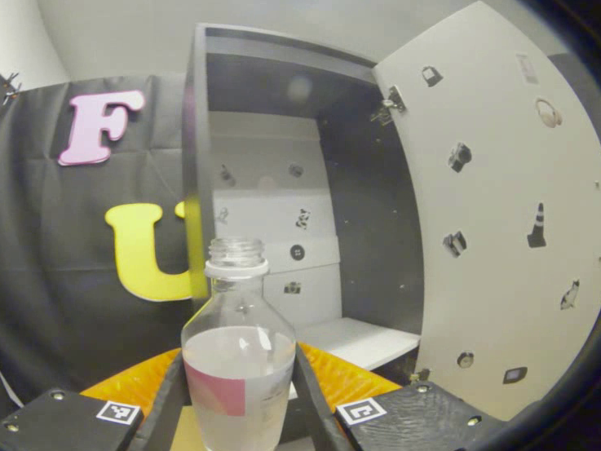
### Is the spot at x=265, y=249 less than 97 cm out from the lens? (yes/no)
Yes.

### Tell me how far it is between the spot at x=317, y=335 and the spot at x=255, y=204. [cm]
Around 37.0 cm.

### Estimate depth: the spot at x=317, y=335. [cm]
Looks like 54.2 cm.

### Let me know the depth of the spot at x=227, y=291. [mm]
I'd say 114 mm.

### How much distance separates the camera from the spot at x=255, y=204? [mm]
About 589 mm.

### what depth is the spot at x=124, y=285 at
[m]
Close to 0.551 m.

